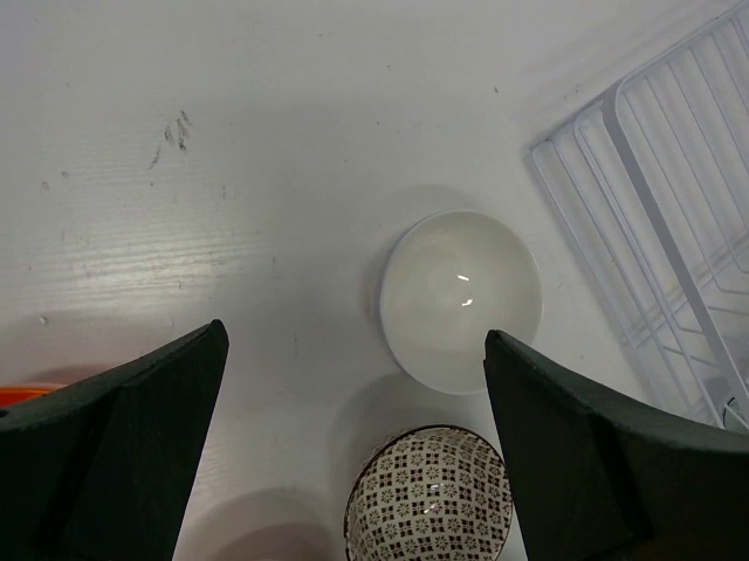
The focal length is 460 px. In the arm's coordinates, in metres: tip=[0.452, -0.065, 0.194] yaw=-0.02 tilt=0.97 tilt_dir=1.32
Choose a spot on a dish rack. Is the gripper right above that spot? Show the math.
Dish rack: at (674, 300)
Where the gripper would land: (285, 320)
Error right in the image: about 0.364 m
Error up in the image: about 0.020 m
Image right, in the arm's axes = (cos(yaw), sin(yaw)) = (cos(-0.02), sin(-0.02)) = (1.000, -0.020)
Image up, in the arm's axes = (-sin(yaw), cos(yaw)) = (0.020, 1.000)
Move = error right * image right + error up * image up = 0.364 * (1.000, -0.020) + 0.020 * (0.020, 1.000) = (0.364, 0.013) m
Goal = tip + move = (0.452, -0.065) + (0.364, 0.013) = (0.816, -0.052) m
Distance to move = sqrt(0.364^2 + 0.013^2) = 0.364 m
Lined up (within 0.02 m)? 0.364 >= 0.02, so no
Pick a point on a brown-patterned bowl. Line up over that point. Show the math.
Brown-patterned bowl: at (430, 499)
Where the gripper would land: (285, 320)
Error right in the image: about 0.096 m
Error up in the image: about -0.121 m
Image right, in the arm's axes = (cos(yaw), sin(yaw)) = (cos(-0.02), sin(-0.02)) = (1.000, -0.020)
Image up, in the arm's axes = (-sin(yaw), cos(yaw)) = (0.020, 1.000)
Move = error right * image right + error up * image up = 0.096 * (1.000, -0.020) + (-0.121) * (0.020, 1.000) = (0.094, -0.123) m
Goal = tip + move = (0.452, -0.065) + (0.094, -0.123) = (0.546, -0.188) m
Distance to move = sqrt(0.094^2 + (-0.123)^2) = 0.155 m
Lined up already (within 0.02 m)? 0.155 >= 0.02, so no
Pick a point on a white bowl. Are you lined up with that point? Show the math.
White bowl: at (461, 275)
Where the gripper would land: (285, 320)
Error right in the image: about 0.123 m
Error up in the image: about 0.034 m
Image right, in the arm's axes = (cos(yaw), sin(yaw)) = (cos(-0.02), sin(-0.02)) = (1.000, -0.020)
Image up, in the arm's axes = (-sin(yaw), cos(yaw)) = (0.020, 1.000)
Move = error right * image right + error up * image up = 0.123 * (1.000, -0.020) + 0.034 * (0.020, 1.000) = (0.124, 0.032) m
Goal = tip + move = (0.452, -0.065) + (0.124, 0.032) = (0.576, -0.033) m
Distance to move = sqrt(0.124^2 + 0.032^2) = 0.128 m
Lined up (within 0.02 m)? 0.128 >= 0.02, so no
